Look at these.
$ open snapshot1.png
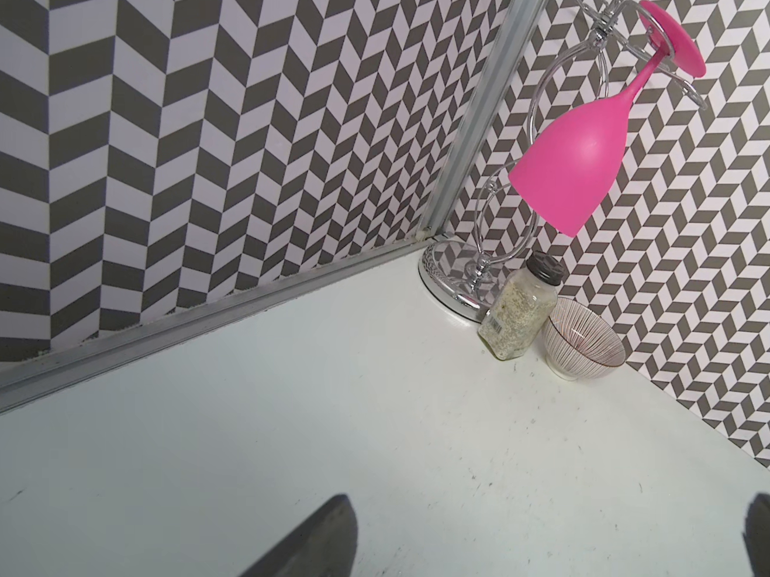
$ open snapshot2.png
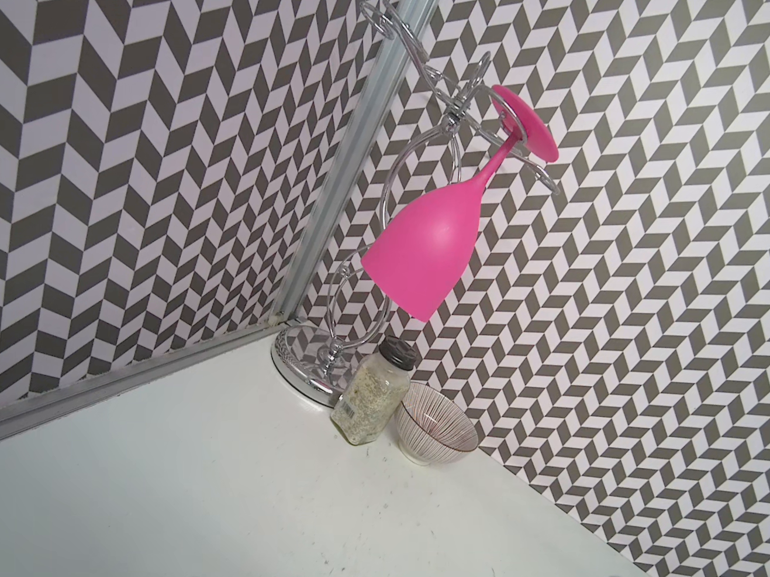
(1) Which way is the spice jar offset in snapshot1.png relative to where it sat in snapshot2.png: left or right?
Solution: Right.
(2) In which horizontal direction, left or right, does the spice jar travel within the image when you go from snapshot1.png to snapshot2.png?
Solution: Left.
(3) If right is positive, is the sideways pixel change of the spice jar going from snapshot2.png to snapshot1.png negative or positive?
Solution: Positive.
